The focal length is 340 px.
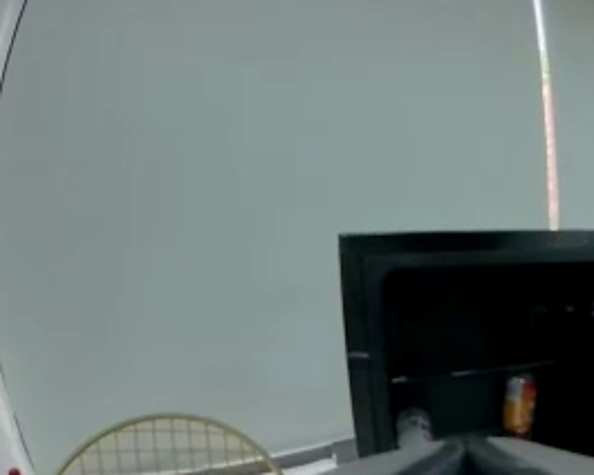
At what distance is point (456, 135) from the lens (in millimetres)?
943

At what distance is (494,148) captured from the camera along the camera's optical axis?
37.60 inches

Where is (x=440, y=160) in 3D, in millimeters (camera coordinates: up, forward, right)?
(240, 938, 405)

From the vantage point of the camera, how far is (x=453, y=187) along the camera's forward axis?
3.090ft

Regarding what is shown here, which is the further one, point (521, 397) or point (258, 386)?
point (258, 386)

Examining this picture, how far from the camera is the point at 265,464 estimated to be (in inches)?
36.26

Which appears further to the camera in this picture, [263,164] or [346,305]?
[263,164]

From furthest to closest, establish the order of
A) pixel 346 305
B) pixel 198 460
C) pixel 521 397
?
pixel 198 460, pixel 521 397, pixel 346 305

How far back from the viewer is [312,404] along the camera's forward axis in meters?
0.905

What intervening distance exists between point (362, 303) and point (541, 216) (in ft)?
3.397

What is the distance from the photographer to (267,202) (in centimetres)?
90.1

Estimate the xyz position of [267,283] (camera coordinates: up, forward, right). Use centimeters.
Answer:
(-11.4, 89.9, -7.6)

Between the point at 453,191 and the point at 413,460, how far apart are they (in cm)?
98.2

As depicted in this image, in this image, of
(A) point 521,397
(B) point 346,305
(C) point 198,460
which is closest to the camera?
(B) point 346,305

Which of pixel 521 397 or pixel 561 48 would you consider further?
pixel 561 48

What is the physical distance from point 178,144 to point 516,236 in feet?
2.690

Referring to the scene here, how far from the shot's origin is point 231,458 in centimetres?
89.3

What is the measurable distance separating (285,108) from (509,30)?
2.824 ft

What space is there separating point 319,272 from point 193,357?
38.5 centimetres

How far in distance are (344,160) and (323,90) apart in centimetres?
19.7

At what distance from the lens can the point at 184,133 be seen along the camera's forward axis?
88.8 cm

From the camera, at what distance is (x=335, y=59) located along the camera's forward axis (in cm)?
91.9

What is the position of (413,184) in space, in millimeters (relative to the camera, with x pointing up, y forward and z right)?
(157, 931, 319)
